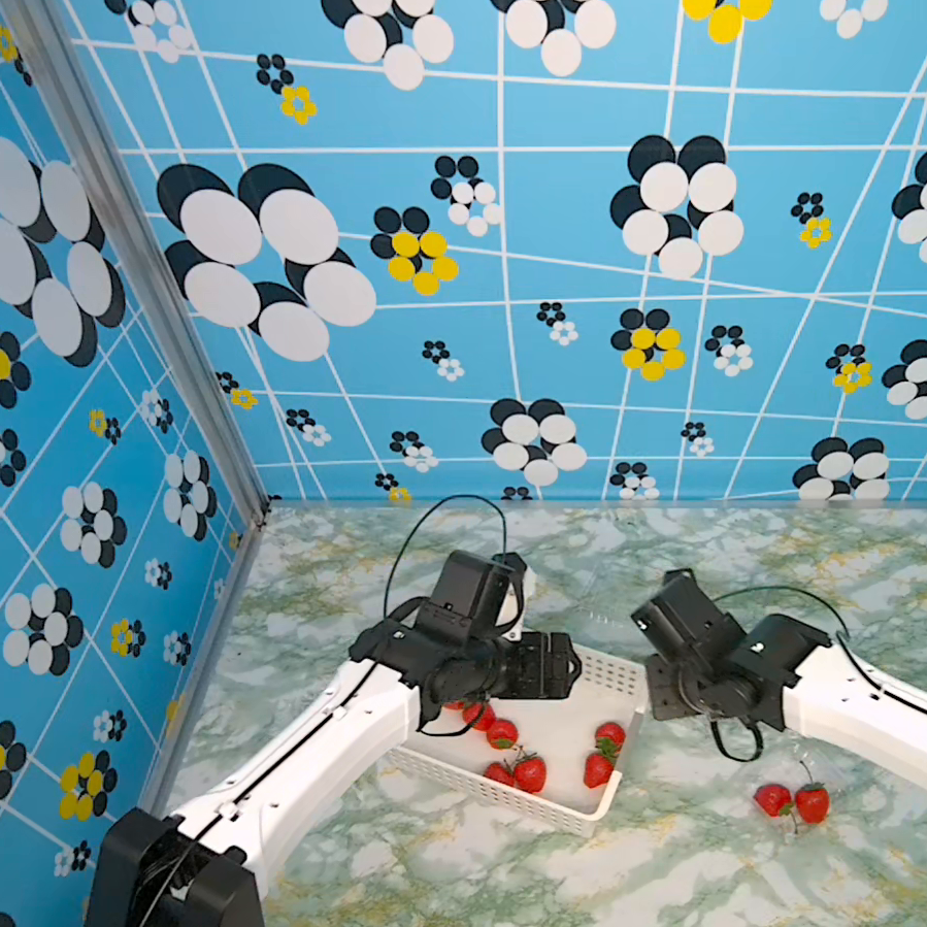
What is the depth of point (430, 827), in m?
0.899
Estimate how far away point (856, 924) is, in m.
0.829
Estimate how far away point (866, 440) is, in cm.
119.1
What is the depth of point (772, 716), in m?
0.584
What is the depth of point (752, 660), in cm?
59.0
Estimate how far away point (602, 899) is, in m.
0.848
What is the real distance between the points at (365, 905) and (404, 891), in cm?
4.5
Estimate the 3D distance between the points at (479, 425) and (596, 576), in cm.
29.2
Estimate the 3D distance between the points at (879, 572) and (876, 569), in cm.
0.7
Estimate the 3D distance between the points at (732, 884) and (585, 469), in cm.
65.5
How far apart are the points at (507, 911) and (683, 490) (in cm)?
70.6
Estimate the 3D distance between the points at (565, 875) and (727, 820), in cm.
20.3
